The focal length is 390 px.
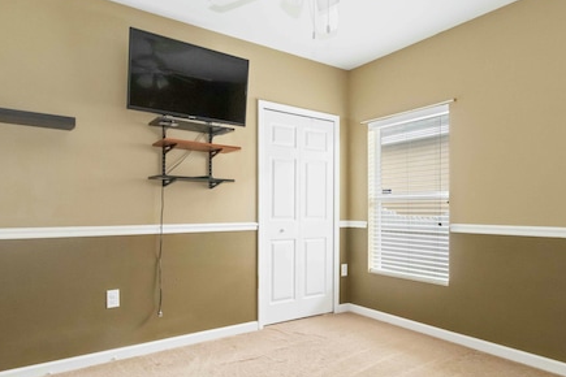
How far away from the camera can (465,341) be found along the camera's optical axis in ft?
9.71

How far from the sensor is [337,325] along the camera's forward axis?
351 centimetres

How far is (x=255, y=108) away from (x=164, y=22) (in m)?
0.95

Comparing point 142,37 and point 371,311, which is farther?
point 371,311

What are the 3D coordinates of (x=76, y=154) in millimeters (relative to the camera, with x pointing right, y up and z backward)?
(-1394, 224, -2685)

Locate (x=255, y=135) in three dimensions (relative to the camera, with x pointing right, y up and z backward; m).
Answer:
(-0.24, 0.45, -3.51)

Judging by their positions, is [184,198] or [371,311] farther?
[371,311]

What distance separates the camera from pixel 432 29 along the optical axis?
3.30m

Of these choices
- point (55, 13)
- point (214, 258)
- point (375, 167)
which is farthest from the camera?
point (375, 167)

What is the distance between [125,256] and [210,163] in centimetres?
98

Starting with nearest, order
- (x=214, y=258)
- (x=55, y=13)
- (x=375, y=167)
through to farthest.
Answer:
(x=55, y=13), (x=214, y=258), (x=375, y=167)

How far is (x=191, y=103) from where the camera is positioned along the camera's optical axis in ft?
9.64

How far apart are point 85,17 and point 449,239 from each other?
315cm

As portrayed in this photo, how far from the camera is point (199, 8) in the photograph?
3013 mm

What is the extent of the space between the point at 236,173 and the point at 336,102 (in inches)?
55.6

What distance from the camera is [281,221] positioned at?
3.64 meters

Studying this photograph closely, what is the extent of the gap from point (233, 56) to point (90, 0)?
103 cm

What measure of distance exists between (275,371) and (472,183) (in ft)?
6.68

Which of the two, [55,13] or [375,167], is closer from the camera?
[55,13]

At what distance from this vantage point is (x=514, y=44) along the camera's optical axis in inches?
112

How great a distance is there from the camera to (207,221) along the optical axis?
3.20 m

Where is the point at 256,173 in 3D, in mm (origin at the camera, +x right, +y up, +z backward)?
(-229, 123, -3493)

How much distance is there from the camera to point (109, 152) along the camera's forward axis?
2.81 metres
